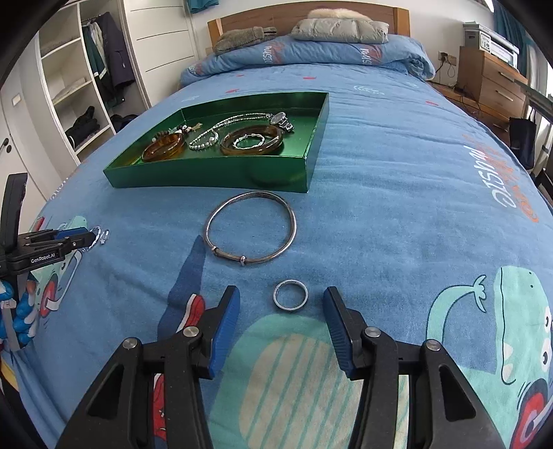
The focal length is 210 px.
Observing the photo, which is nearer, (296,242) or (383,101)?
(296,242)

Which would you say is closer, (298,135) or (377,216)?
(377,216)

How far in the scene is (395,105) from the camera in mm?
336

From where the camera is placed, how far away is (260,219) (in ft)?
0.535

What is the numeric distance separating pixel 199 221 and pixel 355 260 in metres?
0.126

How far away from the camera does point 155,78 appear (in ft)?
3.390

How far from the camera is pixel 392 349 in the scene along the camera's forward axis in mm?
62

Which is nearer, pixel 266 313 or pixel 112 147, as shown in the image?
pixel 266 313

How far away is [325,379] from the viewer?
0.091m

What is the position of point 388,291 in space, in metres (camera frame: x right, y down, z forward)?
(0.065, 0.034, 0.114)

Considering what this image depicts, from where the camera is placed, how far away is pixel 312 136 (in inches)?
6.73

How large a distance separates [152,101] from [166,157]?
1436 millimetres

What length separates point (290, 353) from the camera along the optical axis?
102mm

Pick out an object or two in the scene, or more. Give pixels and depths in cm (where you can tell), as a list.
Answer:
- green tray (211, 176): 18.7 cm
- plain silver ring (290, 295)
- big thin silver bangle (251, 228)

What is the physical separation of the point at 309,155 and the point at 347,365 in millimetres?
149

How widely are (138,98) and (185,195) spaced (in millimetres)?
1616

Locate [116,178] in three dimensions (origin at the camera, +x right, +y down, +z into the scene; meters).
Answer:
(-0.234, -0.082, 0.228)

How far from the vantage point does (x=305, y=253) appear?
14.0 centimetres
